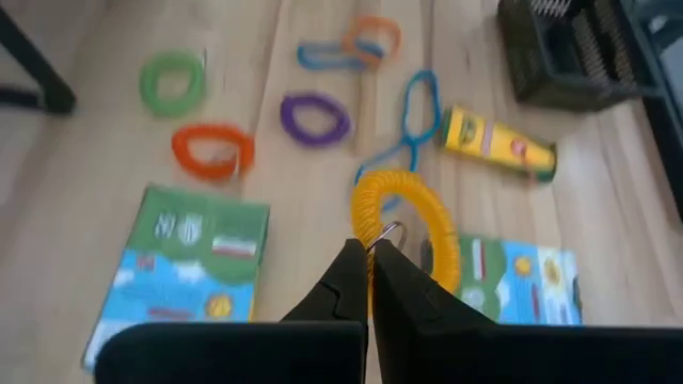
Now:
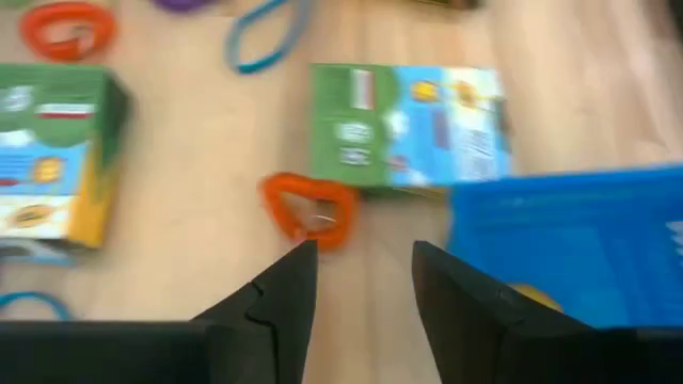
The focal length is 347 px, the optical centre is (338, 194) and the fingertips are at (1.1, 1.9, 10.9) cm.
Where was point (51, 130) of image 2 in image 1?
[223, 267]
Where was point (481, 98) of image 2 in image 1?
[564, 277]
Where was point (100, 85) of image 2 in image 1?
[262, 224]
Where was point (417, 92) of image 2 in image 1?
[519, 267]
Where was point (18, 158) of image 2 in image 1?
[191, 291]
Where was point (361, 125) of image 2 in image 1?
[478, 291]
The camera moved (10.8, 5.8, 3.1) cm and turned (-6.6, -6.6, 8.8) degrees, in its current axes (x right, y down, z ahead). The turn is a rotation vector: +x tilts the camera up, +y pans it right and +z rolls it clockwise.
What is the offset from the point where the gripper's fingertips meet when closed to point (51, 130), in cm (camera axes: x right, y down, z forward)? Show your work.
Match in image 1: (223, 267)
Lens distortion: small
Without the rotation = (223, 267) rotated by (6.6, 6.6, -8.8) degrees = (276, 238)
Shift in x = 276 - 51 = 225 px
Pixels from centre = 276 - 338 = -62 px
Depth = (focal length * move right - pixels from centre * move ahead) / shift = (347 * 10.8 - (-62) * 3.1) / 225 = (3747.6 - (-192.2)) / 225 = 3939.8 / 225 = 17.5 cm
Right of the camera: about -14.7 cm
Down from the camera: about -3.3 cm
From the fingertips = (right, down, depth) - fingertips = (-14.7, -3.3, 17.5) - (1.1, 1.9, 10.9) = (-15.8, -5.2, 6.6) cm
If I closed now, would that point be between the fingertips? no
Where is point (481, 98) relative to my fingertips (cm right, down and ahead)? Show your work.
Match in image 1: (564, 277)
Lens distortion: small
Without the rotation = (564, 277) rotated by (6.6, 6.6, -8.8) degrees = (629, 200)
Shift in x = 629 - 481 = 148 px
Pixels from centre = 629 - 338 = 291 px
Depth = (focal length * move right - pixels from centre * move ahead) / shift = (347 * 10.8 - 291 * 3.1) / 148 = (3747.6 - 902.1) / 148 = 2845.5 / 148 = 19.2 cm
Right of the camera = (x - centre x) * depth / focal length = (481 - 338) * 19.2 / 347 = 7.9 cm
Down from the camera = (y - centre y) * depth / focal length = (98 - 194) * 19.2 / 347 = -5.3 cm
From the fingertips = (right, down, depth) - fingertips = (7.9, -5.3, 19.2) - (1.1, 1.9, 10.9) = (6.8, -7.2, 8.3) cm
If I closed now, would that point be between the fingertips? no
